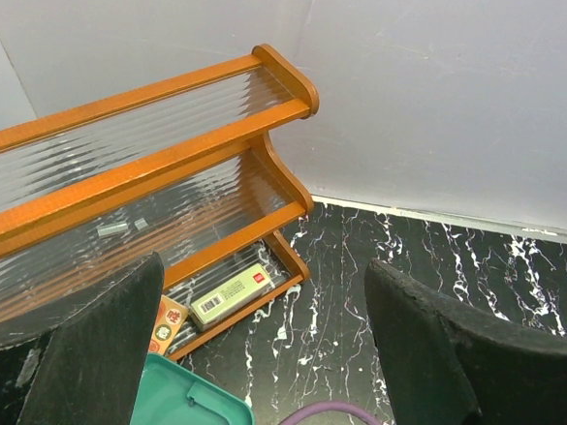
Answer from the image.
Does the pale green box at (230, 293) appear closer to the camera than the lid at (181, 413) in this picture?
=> no
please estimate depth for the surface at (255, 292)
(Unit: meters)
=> 0.524 m
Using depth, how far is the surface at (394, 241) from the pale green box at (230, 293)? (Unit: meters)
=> 0.324 m
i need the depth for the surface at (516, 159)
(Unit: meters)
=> 0.639 m
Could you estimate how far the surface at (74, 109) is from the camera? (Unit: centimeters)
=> 33.8 cm
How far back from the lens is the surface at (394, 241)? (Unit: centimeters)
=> 68.0 cm
